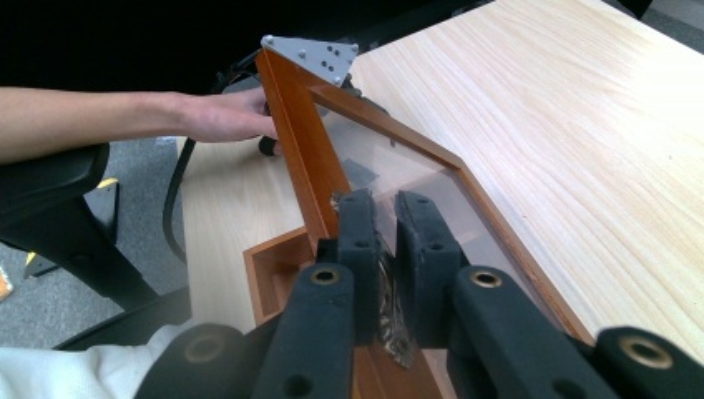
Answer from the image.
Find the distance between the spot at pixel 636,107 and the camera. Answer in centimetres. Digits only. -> 38
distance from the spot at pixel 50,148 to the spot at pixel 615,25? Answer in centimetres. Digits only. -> 66
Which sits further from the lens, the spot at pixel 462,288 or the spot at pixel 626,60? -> spot at pixel 626,60
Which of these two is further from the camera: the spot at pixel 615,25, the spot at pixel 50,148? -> spot at pixel 615,25
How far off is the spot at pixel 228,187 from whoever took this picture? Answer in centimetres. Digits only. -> 43
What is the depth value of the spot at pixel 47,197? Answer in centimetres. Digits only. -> 34
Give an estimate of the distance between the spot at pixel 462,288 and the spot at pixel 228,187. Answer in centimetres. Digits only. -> 40
